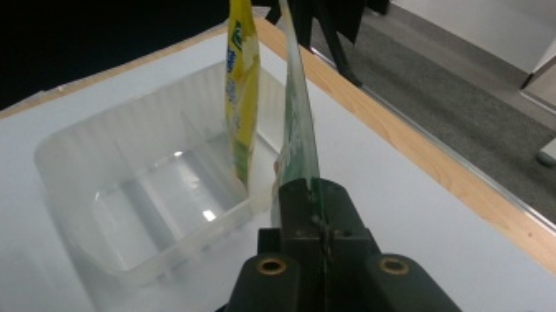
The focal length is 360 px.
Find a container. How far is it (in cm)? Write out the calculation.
Pixel: (146, 192)
Edges: (144, 95), (208, 244)
Size in the image = √((208 − 144)² + (244 − 95)²) = 162 px
Actual size ≈ 16.2 cm
Depth = focal length × actual size ÷ size in the image = 360 × 16.2 ÷ 162 = 36.0 cm
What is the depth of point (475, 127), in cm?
135.9
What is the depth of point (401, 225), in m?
0.378
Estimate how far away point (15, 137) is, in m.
0.447
